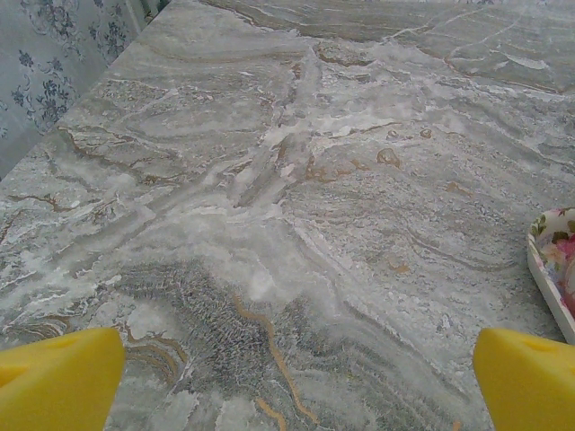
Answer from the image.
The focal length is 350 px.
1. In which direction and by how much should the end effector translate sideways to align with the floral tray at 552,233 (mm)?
It's 118 mm right.
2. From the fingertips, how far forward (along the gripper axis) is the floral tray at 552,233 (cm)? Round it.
7 cm in the pointing direction.
